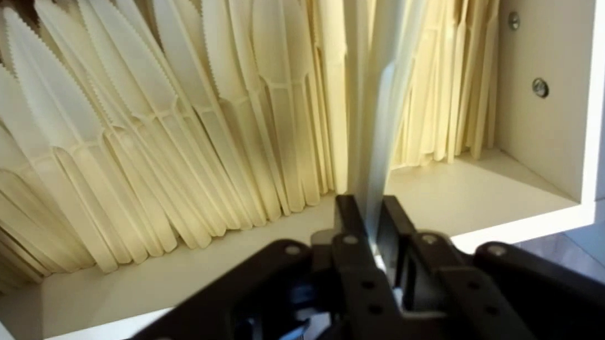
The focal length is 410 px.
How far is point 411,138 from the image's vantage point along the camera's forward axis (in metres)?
0.242

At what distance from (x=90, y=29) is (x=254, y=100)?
0.264 feet

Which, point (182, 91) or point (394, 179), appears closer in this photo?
point (182, 91)

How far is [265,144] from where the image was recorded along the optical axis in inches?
8.80

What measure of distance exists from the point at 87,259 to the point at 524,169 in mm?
265

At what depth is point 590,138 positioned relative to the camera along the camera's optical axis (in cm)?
18.4

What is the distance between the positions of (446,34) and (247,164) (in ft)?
0.414

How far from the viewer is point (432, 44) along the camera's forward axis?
216mm

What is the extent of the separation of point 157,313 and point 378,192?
5.02 inches

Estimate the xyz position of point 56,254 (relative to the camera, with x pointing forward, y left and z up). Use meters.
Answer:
(0.242, 0.150, -0.052)

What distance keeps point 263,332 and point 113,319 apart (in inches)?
5.22

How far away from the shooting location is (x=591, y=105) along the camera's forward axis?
0.177 metres

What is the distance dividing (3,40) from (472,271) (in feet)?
0.693

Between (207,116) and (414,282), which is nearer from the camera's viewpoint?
(414,282)

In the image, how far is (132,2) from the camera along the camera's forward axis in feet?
0.593

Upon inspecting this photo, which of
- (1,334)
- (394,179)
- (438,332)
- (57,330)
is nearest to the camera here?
(438,332)

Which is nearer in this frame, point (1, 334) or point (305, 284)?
point (305, 284)

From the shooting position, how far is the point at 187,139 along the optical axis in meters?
0.212

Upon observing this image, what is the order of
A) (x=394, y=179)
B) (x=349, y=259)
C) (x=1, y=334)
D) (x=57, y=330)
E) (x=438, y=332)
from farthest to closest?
(x=394, y=179)
(x=57, y=330)
(x=1, y=334)
(x=349, y=259)
(x=438, y=332)

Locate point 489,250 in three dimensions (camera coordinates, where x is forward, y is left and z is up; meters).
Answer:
(0.121, -0.055, -0.024)

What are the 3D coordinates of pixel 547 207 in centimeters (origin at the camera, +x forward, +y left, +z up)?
(20.1, -11.9, -1.8)

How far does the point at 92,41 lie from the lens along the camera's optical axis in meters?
0.184

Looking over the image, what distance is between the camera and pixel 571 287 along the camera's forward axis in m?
0.105
